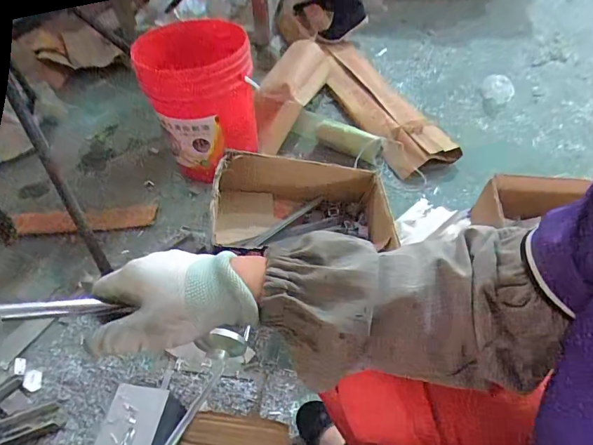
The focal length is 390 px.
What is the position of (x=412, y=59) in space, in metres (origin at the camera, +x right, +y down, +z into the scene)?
(0.462, -0.647, 1.558)

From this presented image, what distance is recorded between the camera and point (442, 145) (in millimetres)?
1115

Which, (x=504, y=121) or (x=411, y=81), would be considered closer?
(x=504, y=121)

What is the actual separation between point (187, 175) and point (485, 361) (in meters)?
1.053

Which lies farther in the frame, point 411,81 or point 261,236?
point 411,81

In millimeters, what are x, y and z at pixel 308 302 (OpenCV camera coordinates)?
(8, 56, 272)

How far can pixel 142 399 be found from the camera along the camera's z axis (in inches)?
18.45

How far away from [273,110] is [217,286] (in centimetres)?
103.6

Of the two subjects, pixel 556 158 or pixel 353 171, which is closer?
pixel 353 171

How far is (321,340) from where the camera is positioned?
0.893 feet

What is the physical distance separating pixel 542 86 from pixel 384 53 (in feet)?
1.833

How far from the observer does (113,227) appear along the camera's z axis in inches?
41.45

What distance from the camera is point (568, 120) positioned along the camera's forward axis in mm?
1231

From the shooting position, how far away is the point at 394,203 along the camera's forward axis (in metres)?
1.100

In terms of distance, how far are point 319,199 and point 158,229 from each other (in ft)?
1.452

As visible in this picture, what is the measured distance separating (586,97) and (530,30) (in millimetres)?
439

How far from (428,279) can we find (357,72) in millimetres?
1334

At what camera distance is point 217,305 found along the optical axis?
10.34 inches

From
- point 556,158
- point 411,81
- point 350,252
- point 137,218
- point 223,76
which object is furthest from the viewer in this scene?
point 411,81

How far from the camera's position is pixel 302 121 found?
1226 millimetres

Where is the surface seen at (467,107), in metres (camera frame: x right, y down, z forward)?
(0.568, -0.380, 1.303)

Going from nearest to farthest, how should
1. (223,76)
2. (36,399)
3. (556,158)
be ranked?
(36,399), (223,76), (556,158)

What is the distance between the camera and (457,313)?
0.939 feet
